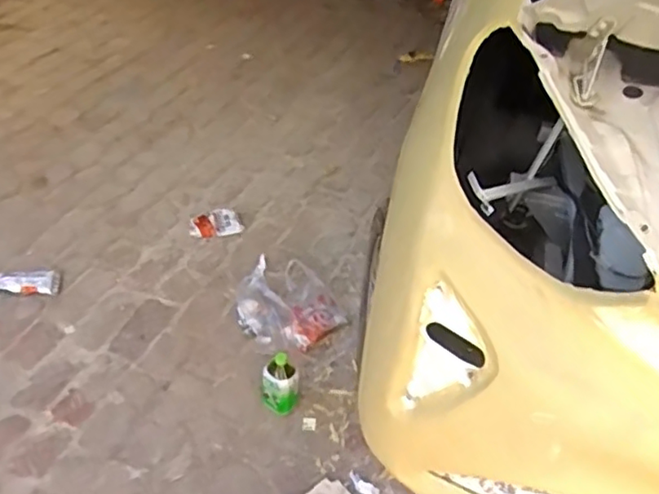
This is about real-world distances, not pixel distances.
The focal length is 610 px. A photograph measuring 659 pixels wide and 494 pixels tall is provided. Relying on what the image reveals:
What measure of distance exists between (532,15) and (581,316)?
21.40 inches

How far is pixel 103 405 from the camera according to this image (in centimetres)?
164.8

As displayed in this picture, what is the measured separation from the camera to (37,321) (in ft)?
5.986

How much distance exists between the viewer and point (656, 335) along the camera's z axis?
0.882m

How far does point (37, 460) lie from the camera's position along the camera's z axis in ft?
5.008

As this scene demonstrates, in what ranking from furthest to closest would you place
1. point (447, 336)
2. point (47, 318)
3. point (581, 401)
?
1. point (47, 318)
2. point (447, 336)
3. point (581, 401)

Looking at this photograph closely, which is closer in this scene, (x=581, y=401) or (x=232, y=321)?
(x=581, y=401)

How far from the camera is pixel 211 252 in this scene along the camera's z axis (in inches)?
81.18

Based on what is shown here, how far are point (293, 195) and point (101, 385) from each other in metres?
0.978

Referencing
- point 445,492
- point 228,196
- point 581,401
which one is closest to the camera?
point 581,401

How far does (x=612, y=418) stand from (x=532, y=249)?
0.512 meters

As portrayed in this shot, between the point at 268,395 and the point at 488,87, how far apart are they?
37.21 inches

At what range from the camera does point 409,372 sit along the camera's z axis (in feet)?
3.651

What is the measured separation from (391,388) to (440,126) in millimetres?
505

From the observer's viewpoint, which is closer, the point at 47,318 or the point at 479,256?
the point at 479,256

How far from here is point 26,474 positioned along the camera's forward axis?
1.503 meters

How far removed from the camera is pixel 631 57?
1.079 metres

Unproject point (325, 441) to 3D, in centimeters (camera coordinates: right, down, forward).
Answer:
(-1.0, 51.3, 162.0)

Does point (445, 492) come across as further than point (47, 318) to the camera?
No

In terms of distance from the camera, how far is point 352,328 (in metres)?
1.878

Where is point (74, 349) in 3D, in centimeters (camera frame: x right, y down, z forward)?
(-73.2, 29.4, 176.4)

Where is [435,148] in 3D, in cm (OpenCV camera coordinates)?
(19.8, -18.4, 115.1)

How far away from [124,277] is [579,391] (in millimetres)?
1465
